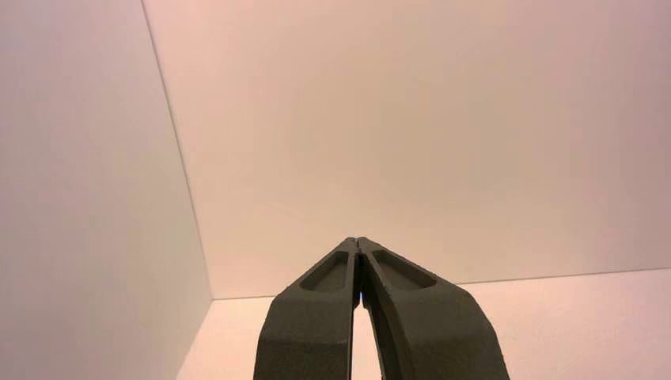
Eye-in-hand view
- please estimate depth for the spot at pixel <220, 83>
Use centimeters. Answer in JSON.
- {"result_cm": 56.2}
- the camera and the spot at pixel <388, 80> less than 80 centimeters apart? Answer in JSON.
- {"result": true}
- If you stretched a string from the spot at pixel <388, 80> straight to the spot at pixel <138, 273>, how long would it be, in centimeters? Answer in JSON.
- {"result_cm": 47.7}
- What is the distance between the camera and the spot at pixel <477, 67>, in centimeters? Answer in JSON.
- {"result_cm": 55.6}
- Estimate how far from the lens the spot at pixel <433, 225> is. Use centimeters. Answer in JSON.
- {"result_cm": 65.5}
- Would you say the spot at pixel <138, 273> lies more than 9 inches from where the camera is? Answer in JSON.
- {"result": true}
